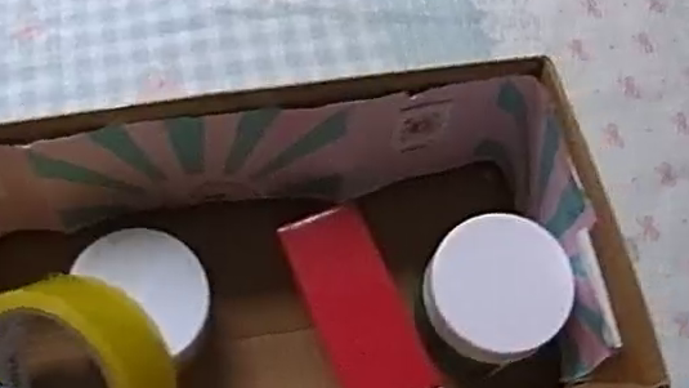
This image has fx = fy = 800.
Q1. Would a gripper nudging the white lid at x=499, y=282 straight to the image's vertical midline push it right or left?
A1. left

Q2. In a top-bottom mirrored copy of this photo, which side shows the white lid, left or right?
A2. right

